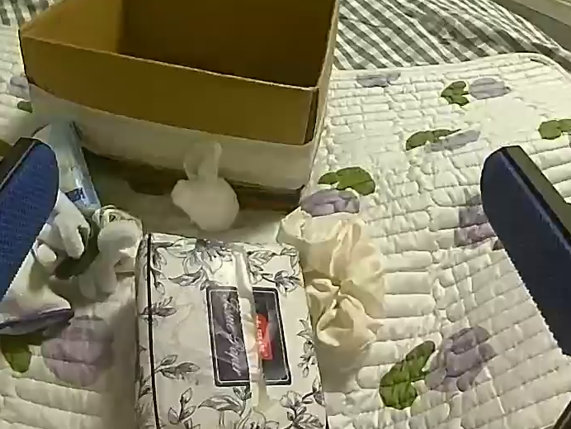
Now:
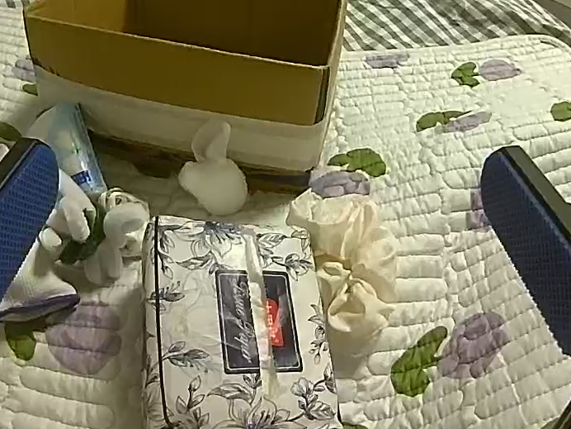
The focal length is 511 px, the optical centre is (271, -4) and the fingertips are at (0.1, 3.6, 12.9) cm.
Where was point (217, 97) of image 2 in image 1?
[208, 116]
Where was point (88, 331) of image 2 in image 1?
[82, 345]
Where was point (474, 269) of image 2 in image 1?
[462, 285]
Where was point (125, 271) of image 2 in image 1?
[118, 286]
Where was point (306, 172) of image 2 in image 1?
[296, 190]
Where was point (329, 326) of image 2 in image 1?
[318, 340]
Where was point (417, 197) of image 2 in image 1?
[405, 214]
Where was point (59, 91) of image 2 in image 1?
[54, 109]
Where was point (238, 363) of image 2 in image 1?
[229, 376]
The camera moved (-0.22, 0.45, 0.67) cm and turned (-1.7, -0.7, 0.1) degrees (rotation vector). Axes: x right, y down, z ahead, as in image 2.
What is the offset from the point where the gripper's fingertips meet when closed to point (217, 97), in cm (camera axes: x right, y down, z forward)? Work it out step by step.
In image 1: (208, 116)
Lens distortion: small
Without the rotation = (208, 116) rotated by (1.7, 0.7, -0.1) degrees = (215, 100)
Shift in y = 100 - 97 = 3 px, too small to triangulate
Estimated depth ≈ 31.9 cm
Right of the camera = (x - centre x) × depth / focal length = (217 - 271) × 31.9 / 511 = -3.4 cm
Down from the camera = (y - centre y) × depth / focal length = (97 - (-4)) × 31.9 / 511 = 6.3 cm
From the fingertips = (right, down, depth) - fingertips = (-3.4, 6.3, 31.9) - (0.1, 3.6, 12.9) = (-3.5, 2.7, 19.0) cm
Would the fingertips close on that exact spot? no
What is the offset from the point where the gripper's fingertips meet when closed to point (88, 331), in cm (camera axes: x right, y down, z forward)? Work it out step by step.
In image 1: (82, 345)
Lens distortion: too large to triangulate
Estimated depth ≈ 21.9 cm
Right of the camera ≈ -9.9 cm
Down from the camera ≈ 18.1 cm
From the fingertips = (right, down, depth) - fingertips = (-9.9, 18.1, 21.9) - (0.1, 3.6, 12.9) = (-10.0, 14.5, 9.0) cm
Would the fingertips close on that exact spot? no
